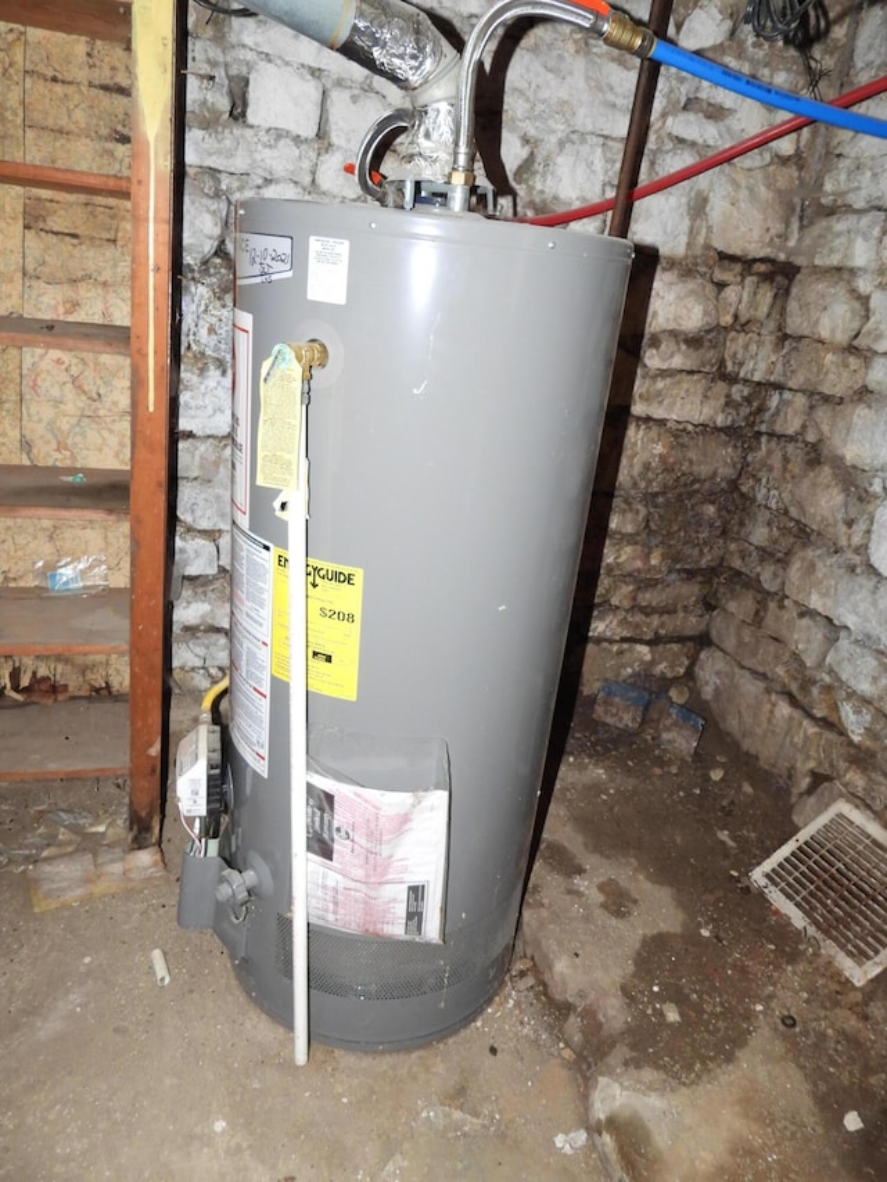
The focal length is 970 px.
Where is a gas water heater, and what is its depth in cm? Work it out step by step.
Pixel: (402, 595)
Edge pixels: (361, 1045), (444, 214)
Size in pixels = sqrt((444 - 361)**2 + (1045 - 214)**2) = 835 px
True size ~ 114.9 cm
Distance from the camera = focal length * true size / size in pixels = 970 * 114.9 / 835 = 133.5 cm
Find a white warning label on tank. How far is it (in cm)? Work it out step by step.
Pixel: (251, 645)
Edge pixels: (246, 531), (262, 775)
Size in pixels = sqrt((262 - 246)**2 + (775 - 531)**2) = 245 px
True size ~ 36.6 cm
Distance from the camera = focal length * true size / size in pixels = 970 * 36.6 / 245 = 144.9 cm
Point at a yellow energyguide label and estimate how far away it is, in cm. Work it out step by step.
Pixel: (320, 625)
Edge pixels: (311, 559), (331, 696)
Size in pixels = sqrt((331 - 311)**2 + (696 - 559)**2) = 138 px
True size ~ 19.2 cm
Distance from the camera = focal length * true size / size in pixels = 970 * 19.2 / 138 = 135.0 cm
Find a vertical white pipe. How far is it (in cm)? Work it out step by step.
Pixel: (298, 750)
Edge pixels: (298, 1066), (304, 373)
Size in pixels = sqrt((304 - 298)**2 + (1066 - 373)**2) = 693 px
True size ~ 98.3 cm
Distance from the camera = focal length * true size / size in pixels = 970 * 98.3 / 693 = 137.6 cm
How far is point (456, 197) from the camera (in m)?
1.30
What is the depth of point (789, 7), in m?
2.00
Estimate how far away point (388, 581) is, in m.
1.31
